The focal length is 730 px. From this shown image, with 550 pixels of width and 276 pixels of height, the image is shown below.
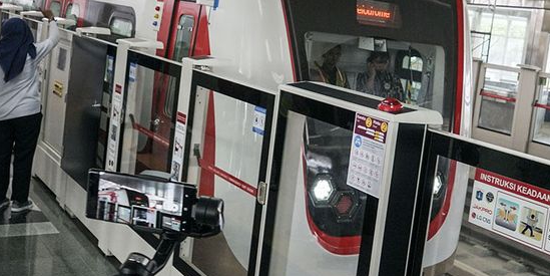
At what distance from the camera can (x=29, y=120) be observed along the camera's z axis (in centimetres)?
724

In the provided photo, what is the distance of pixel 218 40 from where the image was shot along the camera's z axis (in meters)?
5.55

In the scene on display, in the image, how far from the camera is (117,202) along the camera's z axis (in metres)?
2.13

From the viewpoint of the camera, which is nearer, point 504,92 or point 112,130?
point 112,130

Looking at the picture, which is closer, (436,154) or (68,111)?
(436,154)

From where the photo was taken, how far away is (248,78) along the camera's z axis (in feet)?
17.0

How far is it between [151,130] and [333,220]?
2.38 meters

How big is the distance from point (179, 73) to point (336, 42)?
113 cm

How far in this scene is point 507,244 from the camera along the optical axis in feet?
10.5

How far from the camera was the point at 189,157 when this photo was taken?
16.1 ft

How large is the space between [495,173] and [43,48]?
5631 mm

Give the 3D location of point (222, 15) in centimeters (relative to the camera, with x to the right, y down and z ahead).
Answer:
(-39, -93, 555)

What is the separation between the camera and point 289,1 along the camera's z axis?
5.05 meters

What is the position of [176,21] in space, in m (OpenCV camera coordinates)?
(-0.84, -1.01, 6.36)

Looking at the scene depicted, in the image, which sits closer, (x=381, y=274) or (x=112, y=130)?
(x=381, y=274)

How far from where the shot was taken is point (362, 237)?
10.8 feet

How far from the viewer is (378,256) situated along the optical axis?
3.18 meters

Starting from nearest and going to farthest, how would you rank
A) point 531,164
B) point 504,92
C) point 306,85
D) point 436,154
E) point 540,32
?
point 531,164
point 436,154
point 306,85
point 504,92
point 540,32

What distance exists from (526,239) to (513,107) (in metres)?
11.0

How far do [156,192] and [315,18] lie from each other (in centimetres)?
325

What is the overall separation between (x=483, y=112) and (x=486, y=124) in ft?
1.09

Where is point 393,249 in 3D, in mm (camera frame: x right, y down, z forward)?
(524, 490, 3213)

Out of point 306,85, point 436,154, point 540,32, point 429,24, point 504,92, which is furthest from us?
point 540,32
